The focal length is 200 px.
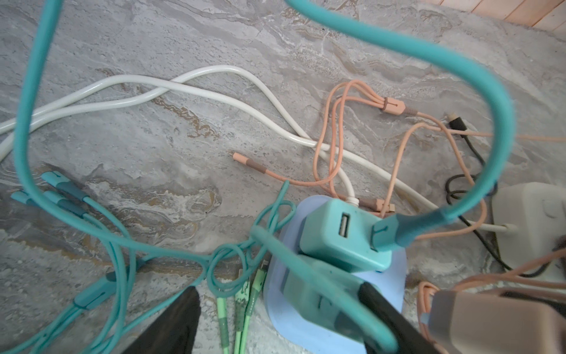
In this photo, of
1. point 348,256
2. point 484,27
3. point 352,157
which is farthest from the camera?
point 484,27

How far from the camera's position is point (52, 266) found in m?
0.141

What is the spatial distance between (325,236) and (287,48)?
0.697 feet

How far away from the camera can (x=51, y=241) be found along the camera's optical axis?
0.473ft

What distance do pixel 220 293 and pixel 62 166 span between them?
15.8cm

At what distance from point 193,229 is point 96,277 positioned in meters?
0.071

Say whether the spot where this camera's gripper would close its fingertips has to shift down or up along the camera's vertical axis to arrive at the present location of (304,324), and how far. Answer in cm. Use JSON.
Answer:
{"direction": "down", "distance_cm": 3.2}

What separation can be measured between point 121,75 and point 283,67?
0.157 metres

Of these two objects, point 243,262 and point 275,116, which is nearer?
point 243,262

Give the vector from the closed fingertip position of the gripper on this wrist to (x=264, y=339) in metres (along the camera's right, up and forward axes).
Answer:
(-0.009, -0.061, 0.057)

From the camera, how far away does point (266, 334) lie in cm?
15.2

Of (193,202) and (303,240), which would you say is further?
(193,202)

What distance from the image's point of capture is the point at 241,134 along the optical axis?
7.50 inches

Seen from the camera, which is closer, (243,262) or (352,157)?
(243,262)

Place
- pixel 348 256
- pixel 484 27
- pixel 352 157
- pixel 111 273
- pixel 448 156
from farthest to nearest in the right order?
pixel 484 27 → pixel 448 156 → pixel 352 157 → pixel 111 273 → pixel 348 256

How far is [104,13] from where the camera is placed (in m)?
0.200

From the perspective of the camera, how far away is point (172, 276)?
0.151 m

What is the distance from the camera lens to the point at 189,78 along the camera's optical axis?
0.642ft

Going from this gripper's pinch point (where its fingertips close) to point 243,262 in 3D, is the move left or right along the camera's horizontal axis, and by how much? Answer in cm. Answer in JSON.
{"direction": "left", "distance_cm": 2.5}

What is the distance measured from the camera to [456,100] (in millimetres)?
254

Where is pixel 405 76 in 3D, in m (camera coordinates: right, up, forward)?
(0.161, 0.122, 0.249)

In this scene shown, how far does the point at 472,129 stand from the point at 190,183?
331 millimetres

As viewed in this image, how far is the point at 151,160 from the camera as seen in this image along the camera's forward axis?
0.560 feet

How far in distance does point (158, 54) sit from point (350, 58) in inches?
8.38

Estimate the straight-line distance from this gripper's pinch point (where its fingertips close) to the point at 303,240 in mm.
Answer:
33

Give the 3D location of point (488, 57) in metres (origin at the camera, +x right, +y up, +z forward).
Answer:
(0.306, 0.168, 0.288)

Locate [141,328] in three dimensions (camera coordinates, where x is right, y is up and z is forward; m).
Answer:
(-0.096, -0.097, 0.140)
